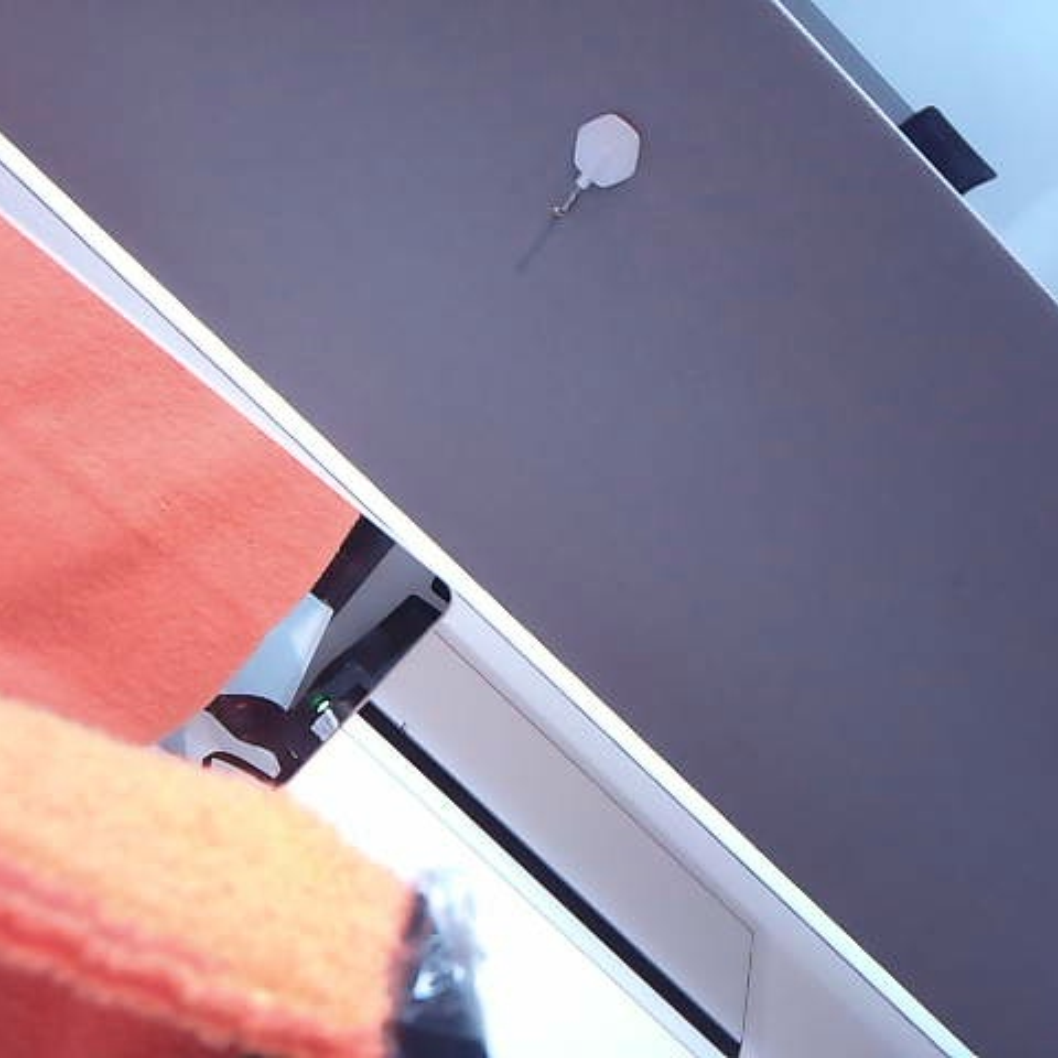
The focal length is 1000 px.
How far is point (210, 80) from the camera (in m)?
0.50
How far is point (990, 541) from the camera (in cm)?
50.2
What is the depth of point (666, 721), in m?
0.61
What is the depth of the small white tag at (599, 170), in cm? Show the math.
Real size ~ 2.6 cm
Endpoints: (573, 162), (626, 179)
Apparent size = sqrt((626 - 573)**2 + (179 - 162)**2) = 56 px
Depth = focal length * real size / apparent size = 1000 * 2.6 / 56 = 46.4 cm
